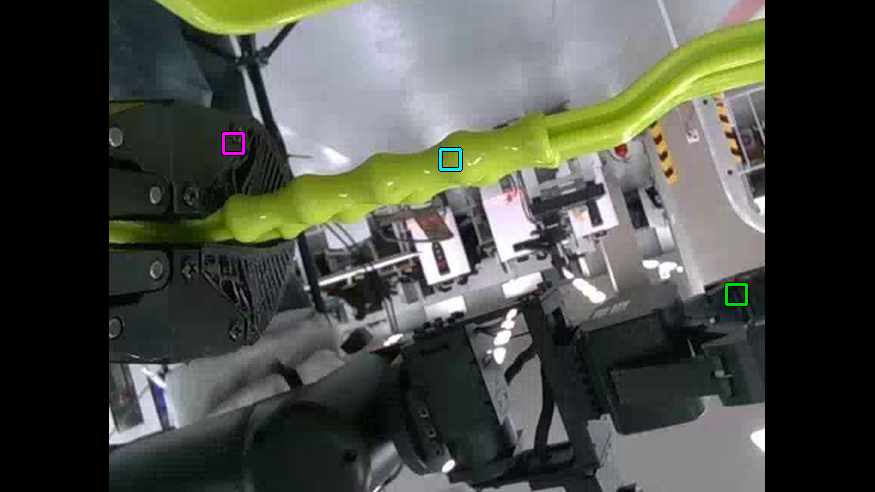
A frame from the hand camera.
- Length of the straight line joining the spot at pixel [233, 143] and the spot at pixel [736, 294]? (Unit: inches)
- 9.0 inches
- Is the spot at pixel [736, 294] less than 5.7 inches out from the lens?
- No
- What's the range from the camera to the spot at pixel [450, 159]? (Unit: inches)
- 6.4 inches
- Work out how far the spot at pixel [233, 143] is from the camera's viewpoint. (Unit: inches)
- 7.3 inches
